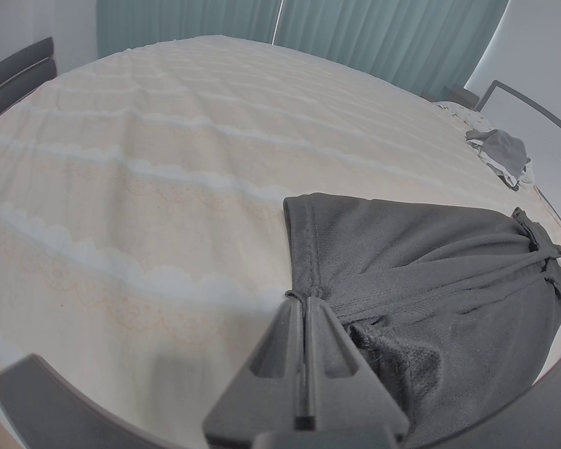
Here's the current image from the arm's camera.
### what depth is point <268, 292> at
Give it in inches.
4.0 inches

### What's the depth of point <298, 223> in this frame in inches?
4.9 inches

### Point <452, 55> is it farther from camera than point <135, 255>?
Yes

